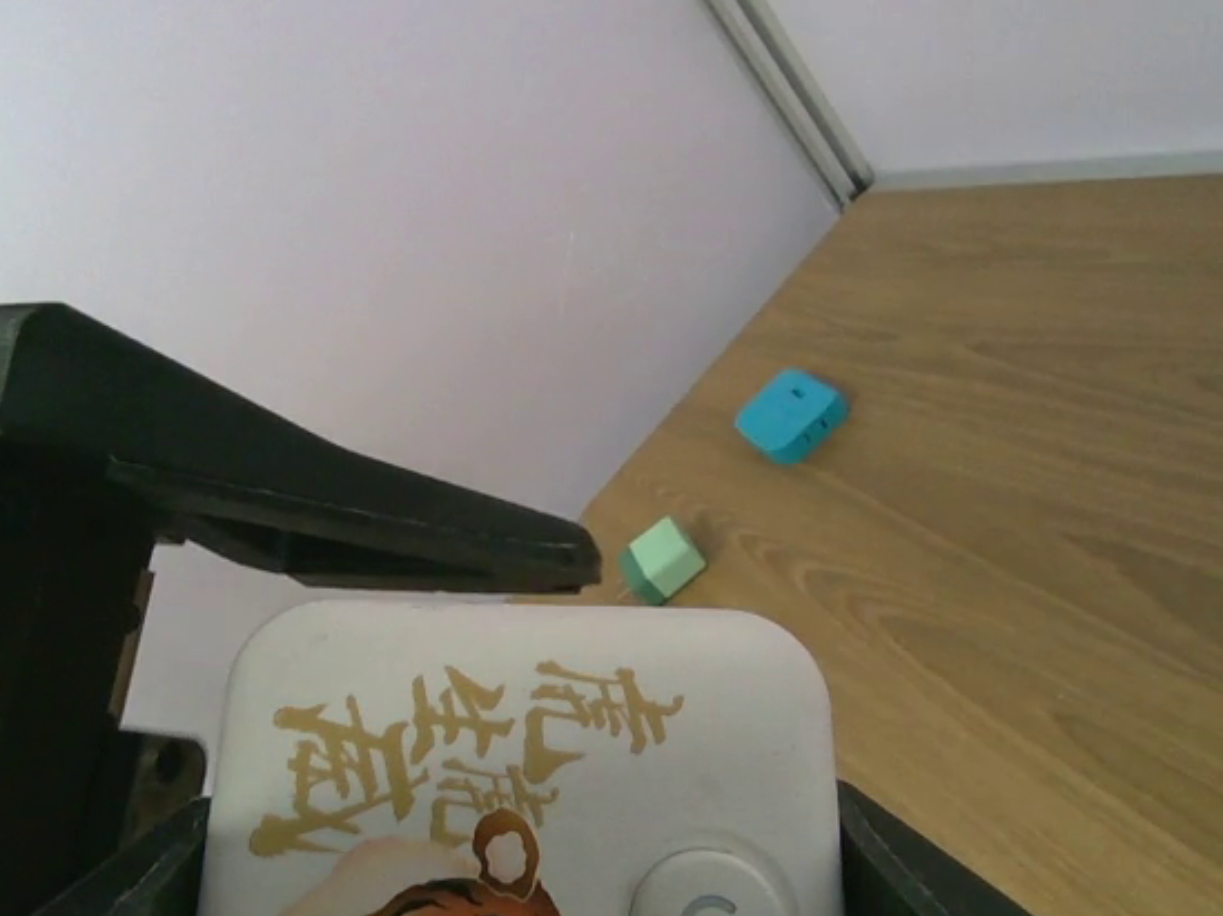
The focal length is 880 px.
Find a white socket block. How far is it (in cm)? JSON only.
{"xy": [533, 761], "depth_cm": 7.6}
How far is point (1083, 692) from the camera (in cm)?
33.7
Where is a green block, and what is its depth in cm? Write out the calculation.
Position in the image: (664, 560)
Edge pixels: (630, 587), (690, 537)
Apparent span = √((690 − 630)² + (587 − 537)²) = 78 px
Real span ≈ 4.8 cm
Depth = focal length × real span / apparent span = 880 × 4.8 / 78 = 54.2 cm
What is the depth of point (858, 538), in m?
0.467
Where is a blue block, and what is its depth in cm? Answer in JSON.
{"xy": [794, 415], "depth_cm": 54.0}
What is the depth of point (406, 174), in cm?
61.1
